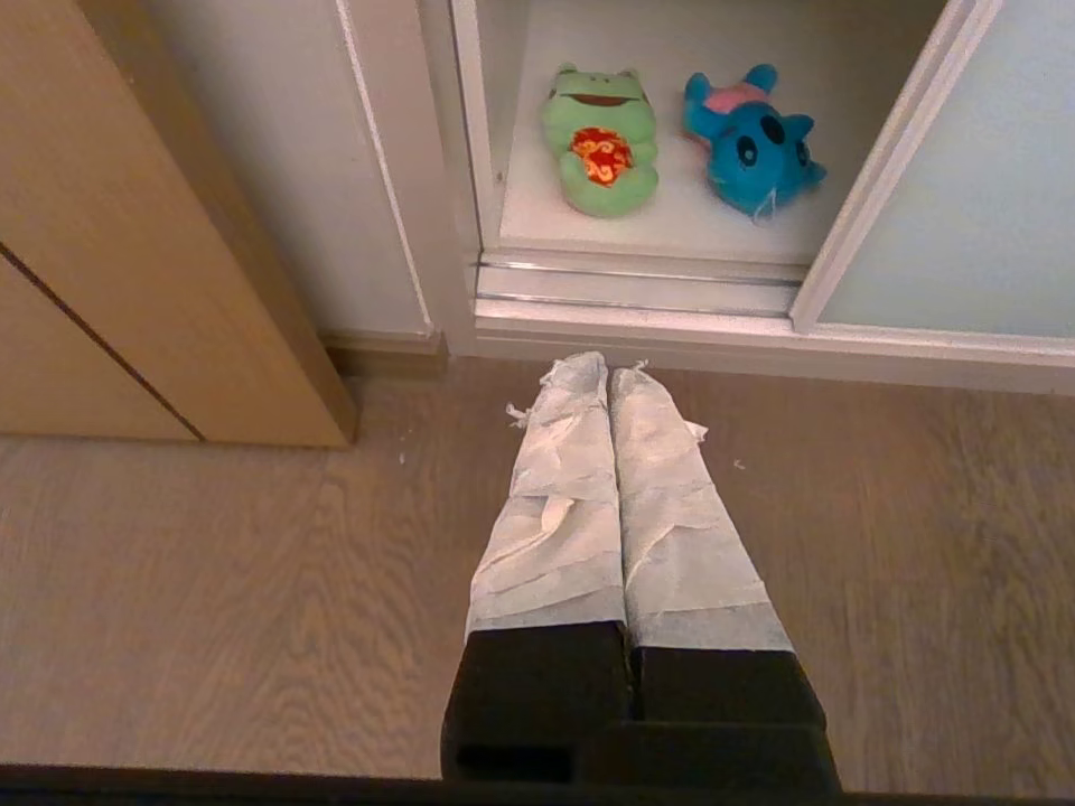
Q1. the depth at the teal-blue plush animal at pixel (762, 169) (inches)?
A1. Approximately 29.0 in.

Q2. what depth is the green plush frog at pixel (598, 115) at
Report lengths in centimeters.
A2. It's 76.9 cm away.

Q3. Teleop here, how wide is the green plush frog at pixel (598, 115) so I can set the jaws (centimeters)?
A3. 11.5 cm wide.

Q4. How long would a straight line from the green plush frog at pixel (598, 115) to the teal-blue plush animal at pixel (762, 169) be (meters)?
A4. Approximately 0.180 m.

